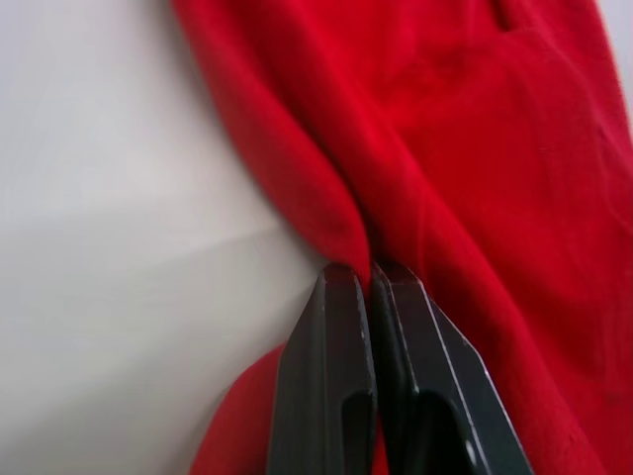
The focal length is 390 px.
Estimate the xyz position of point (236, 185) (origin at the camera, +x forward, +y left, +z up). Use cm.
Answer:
(9.2, 1.9, 1.2)

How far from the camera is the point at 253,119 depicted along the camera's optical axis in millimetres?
88

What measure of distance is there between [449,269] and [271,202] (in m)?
0.04

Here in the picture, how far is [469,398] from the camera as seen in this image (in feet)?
0.19

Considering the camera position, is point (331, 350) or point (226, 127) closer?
point (331, 350)

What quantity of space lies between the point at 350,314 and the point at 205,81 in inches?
2.52

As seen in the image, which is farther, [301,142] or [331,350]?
[301,142]

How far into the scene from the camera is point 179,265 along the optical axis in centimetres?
8.5

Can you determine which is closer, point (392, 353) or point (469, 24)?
point (392, 353)

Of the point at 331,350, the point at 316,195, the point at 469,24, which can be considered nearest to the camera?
the point at 331,350

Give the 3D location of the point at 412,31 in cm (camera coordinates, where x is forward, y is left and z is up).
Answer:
(11.7, -2.9, 6.2)

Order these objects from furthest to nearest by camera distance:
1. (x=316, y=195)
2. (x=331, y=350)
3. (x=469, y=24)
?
(x=469, y=24)
(x=316, y=195)
(x=331, y=350)

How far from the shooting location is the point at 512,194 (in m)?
0.11

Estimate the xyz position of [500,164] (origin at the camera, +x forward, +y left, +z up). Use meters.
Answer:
(0.116, -0.055, 0.022)

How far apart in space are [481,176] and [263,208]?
64 mm

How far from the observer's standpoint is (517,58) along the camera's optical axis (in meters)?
0.12

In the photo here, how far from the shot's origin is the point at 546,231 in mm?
111

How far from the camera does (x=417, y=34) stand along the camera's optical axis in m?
0.12

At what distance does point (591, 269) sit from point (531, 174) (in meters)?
0.03

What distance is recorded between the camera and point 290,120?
87mm

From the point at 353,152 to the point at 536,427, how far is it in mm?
69

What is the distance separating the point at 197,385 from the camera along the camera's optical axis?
81 millimetres
